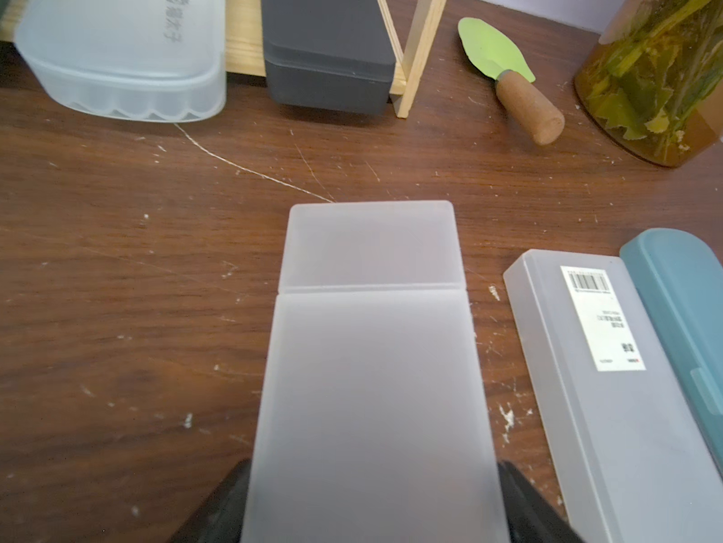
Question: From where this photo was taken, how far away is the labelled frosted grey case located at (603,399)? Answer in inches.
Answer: Depth: 5.5 in.

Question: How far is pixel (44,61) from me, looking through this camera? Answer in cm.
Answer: Roughly 14.1 cm.

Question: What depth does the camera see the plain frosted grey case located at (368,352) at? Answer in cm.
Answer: Close to 10.6 cm.

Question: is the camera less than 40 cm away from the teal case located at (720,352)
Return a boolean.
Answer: true

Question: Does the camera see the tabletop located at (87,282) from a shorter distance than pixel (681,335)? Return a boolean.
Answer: true

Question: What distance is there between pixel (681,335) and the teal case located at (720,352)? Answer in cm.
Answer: 2.4 cm

